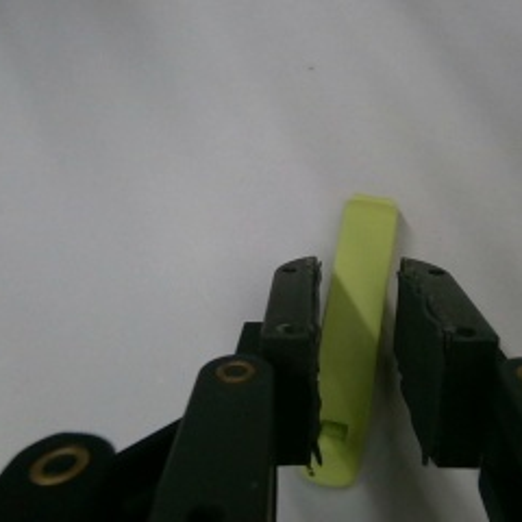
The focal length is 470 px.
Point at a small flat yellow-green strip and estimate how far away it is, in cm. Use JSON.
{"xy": [357, 316], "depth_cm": 9.3}
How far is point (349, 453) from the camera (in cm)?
9.5
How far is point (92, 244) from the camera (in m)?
0.13
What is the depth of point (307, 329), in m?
0.07
